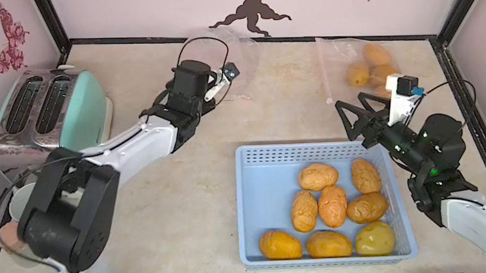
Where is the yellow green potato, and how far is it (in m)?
(377, 236), 0.822 m
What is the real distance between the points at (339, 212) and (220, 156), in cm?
30.7
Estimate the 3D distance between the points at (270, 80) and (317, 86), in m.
0.133
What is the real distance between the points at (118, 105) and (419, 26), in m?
0.938
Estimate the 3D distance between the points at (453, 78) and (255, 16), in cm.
61.2
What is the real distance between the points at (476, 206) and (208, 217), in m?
0.532
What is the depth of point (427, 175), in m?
0.664
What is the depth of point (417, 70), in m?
1.172
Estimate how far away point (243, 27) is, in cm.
123.5
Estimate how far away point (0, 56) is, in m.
0.961
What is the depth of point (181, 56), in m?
0.715
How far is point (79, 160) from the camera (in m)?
0.511
